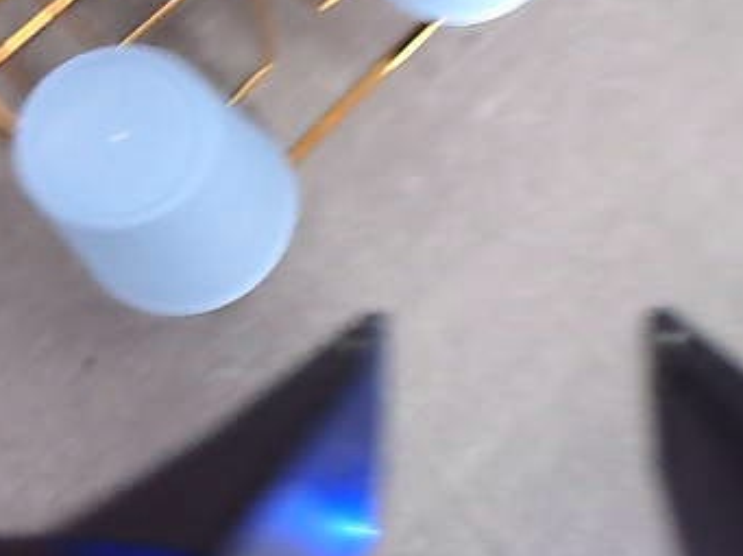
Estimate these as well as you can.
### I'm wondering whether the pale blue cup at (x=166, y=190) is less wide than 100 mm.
yes

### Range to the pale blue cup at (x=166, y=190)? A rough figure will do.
293 mm

